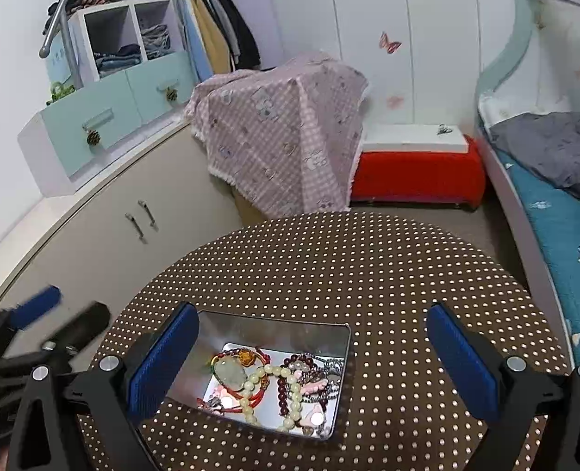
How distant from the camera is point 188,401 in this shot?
23.5 cm

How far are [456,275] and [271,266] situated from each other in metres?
0.235

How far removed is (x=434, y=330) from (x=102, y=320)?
0.175 meters

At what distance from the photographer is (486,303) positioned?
0.829 feet

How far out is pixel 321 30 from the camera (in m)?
1.277

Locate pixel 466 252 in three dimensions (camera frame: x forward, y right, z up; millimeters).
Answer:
(309, 220, -24)

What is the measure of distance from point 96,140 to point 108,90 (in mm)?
188

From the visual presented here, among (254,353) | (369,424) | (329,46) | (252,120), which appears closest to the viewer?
(369,424)

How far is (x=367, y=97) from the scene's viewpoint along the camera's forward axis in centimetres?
146.6

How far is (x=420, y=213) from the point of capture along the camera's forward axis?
4.725ft

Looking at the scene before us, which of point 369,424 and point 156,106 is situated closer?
point 369,424

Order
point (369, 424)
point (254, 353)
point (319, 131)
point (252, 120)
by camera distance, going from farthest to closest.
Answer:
point (252, 120) > point (319, 131) > point (254, 353) > point (369, 424)

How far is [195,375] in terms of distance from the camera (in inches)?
9.82

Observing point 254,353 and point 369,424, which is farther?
point 254,353

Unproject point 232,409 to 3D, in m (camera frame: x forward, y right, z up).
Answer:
(0.234, -0.058, -0.167)

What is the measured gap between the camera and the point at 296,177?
1074 millimetres

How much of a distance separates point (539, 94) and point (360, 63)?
3.559 ft

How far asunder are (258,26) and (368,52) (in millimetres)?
631

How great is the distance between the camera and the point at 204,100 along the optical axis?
3.340ft

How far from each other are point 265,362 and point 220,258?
0.617 feet

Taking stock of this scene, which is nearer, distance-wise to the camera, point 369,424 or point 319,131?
point 369,424

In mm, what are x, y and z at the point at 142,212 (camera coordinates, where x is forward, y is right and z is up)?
(863, -492, 73)

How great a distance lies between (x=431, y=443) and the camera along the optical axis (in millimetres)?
168
